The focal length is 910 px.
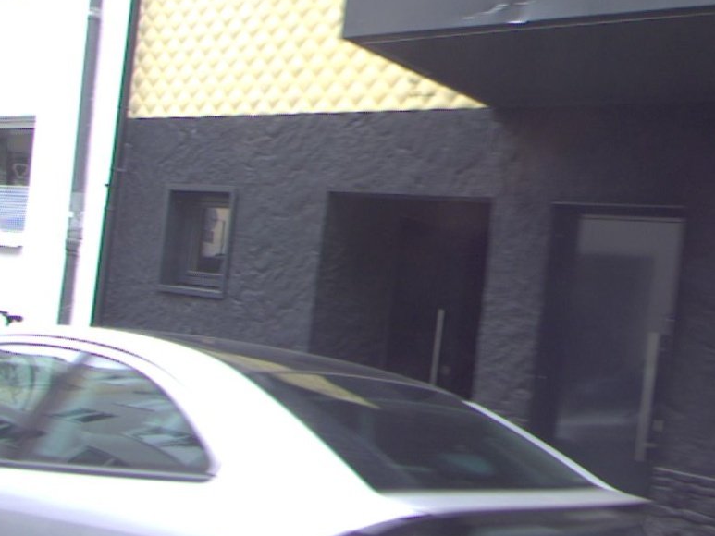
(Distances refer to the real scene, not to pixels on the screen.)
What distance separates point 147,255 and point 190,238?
48 centimetres

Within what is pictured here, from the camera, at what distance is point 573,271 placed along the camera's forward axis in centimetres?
610

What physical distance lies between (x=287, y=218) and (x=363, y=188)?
0.83 metres

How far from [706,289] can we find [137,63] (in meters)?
6.28

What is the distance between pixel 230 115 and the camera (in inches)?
339

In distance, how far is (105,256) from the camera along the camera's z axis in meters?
9.39

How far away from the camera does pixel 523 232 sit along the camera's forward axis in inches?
245

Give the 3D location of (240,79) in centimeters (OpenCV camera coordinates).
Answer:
(-94, -155, 855)

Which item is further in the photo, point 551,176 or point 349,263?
point 349,263

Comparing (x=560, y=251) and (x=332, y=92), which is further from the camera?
(x=332, y=92)

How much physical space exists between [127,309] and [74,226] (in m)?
1.12

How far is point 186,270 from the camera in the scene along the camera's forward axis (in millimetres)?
8975

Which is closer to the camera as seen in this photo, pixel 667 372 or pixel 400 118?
pixel 667 372

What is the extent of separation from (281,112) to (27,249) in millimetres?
3871

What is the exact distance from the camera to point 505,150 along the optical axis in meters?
6.44

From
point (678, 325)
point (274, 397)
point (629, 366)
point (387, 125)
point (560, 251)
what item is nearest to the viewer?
point (274, 397)

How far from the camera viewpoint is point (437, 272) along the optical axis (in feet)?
29.1

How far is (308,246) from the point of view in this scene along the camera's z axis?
25.4ft

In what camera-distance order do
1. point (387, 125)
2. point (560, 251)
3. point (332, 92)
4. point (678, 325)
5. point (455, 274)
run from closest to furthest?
point (678, 325)
point (560, 251)
point (387, 125)
point (332, 92)
point (455, 274)

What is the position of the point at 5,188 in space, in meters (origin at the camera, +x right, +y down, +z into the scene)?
(-3.76, -0.81, 11.41)

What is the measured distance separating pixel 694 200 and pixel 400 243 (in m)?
3.33

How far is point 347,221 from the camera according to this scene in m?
7.78

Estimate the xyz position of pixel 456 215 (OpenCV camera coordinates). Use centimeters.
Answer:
(95, -49, 878)
